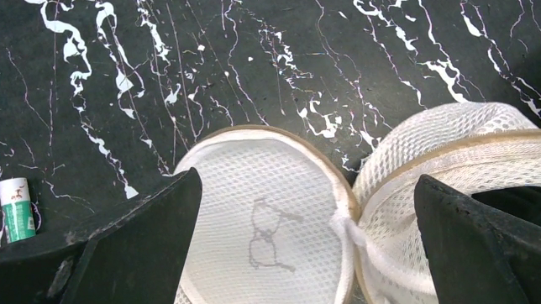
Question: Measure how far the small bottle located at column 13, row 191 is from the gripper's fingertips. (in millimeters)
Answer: 298 millimeters.

